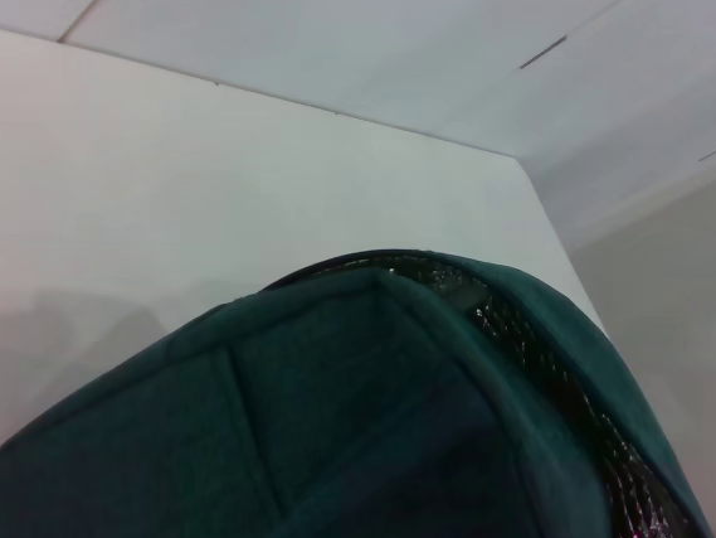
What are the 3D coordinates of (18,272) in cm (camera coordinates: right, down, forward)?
(-14.2, 0.2, 31.8)

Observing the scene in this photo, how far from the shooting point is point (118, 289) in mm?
355

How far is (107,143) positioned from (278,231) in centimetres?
12.0

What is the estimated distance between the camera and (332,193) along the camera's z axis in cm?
54.0

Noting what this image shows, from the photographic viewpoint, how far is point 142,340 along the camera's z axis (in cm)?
35.3

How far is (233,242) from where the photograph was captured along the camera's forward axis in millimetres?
435

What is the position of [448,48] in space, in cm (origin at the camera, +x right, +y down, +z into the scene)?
(6.4, -15.7, 55.5)

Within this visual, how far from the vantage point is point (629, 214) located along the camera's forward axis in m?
1.46

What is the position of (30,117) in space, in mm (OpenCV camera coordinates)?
(-154, -71, 360)

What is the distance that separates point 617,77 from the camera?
0.74 metres

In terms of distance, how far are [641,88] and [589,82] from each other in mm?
104

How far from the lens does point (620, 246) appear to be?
1.57 m

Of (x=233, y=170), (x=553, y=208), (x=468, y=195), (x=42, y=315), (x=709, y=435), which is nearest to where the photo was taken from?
(x=42, y=315)

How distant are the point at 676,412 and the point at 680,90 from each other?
0.89m

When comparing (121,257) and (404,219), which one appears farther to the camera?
(404,219)

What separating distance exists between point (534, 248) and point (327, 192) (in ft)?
1.09

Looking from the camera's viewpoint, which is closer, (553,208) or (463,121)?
(463,121)

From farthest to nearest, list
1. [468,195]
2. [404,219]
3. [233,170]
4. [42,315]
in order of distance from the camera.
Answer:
[468,195] > [404,219] > [233,170] > [42,315]

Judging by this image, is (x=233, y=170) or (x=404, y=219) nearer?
(x=233, y=170)

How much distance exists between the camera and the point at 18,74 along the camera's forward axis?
1.198 feet

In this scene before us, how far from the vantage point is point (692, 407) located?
5.024 feet

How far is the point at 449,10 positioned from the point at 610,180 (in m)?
0.70

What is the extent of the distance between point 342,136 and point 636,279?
3.727 ft
